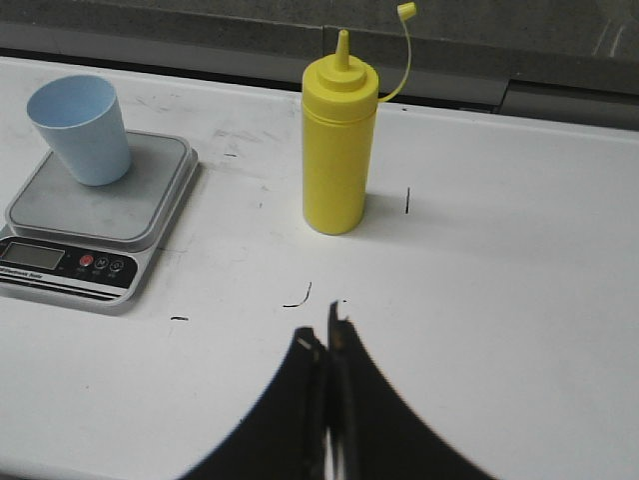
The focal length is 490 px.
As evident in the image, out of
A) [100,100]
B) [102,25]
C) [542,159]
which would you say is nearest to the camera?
[100,100]

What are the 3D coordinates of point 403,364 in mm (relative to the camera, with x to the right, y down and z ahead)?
(73, 114, 414)

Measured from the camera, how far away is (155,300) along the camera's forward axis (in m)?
0.448

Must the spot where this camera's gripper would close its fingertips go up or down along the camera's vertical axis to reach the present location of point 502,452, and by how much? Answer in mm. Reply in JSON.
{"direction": "down", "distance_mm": 136}

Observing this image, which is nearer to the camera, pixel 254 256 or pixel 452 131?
pixel 254 256

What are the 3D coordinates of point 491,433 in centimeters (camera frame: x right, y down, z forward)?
(13.4, 15.7, 37.9)

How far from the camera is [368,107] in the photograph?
0.387 m

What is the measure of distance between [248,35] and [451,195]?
0.304 metres

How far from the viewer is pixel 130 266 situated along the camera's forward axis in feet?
1.461

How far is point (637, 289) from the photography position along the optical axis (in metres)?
0.463

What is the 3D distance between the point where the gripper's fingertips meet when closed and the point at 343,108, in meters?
0.291

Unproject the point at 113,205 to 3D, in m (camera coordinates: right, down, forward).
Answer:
(-0.193, -0.022, 0.470)

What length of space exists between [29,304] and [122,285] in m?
0.088

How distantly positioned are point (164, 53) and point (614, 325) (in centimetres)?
59.6

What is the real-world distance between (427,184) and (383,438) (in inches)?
19.56

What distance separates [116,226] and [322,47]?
31.2 cm

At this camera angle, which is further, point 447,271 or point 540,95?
point 540,95

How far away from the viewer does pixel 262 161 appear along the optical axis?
1.856 ft

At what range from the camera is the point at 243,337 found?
0.427 metres

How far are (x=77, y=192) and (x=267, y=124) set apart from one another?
9.12 inches

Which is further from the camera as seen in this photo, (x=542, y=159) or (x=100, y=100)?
(x=542, y=159)

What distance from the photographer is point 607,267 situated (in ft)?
1.572

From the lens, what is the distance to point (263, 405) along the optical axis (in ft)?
0.260

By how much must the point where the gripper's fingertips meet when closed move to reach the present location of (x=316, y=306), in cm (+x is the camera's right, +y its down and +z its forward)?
(-0.3, 3.9, 33.1)

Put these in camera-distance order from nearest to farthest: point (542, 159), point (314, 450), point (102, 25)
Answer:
1. point (314, 450)
2. point (542, 159)
3. point (102, 25)

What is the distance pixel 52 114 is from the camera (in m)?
0.452

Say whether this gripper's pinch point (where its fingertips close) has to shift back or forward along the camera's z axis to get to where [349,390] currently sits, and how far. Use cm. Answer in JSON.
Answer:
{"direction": "back", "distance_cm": 3.4}
